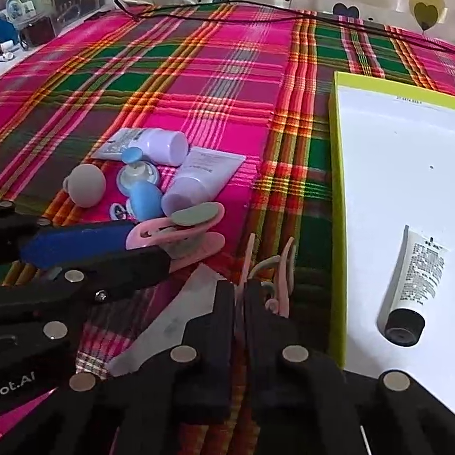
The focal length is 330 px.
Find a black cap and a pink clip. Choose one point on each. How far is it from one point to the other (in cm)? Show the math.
Black cap: at (405, 325), depth ≈ 12.2 cm
Pink clip: at (187, 246), depth ≈ 15.1 cm
Gap in the image plane ≈ 10.2 cm
Depth gap = 15.1 - 12.2 = 2.9 cm
Distance = sqrt(gap in the image plane^2 + depth gap^2) = sqrt(10.2^2 + 2.9^2) = 10.6 cm
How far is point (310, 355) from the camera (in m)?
0.08
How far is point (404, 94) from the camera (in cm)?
23.3
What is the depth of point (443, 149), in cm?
22.3
